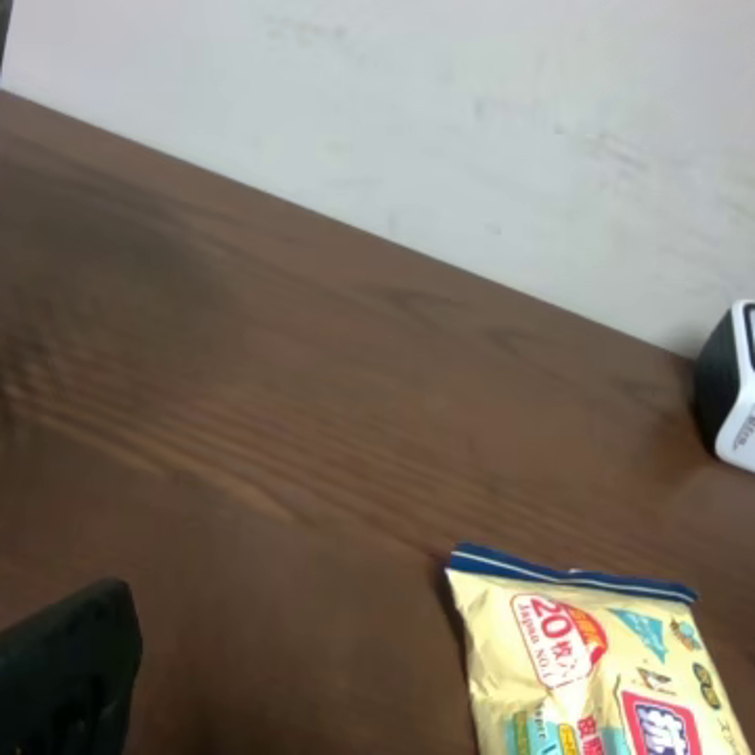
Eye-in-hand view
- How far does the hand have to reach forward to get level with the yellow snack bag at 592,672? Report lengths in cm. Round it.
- approx. 11 cm
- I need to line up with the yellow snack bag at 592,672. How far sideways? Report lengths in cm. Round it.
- right by 5 cm
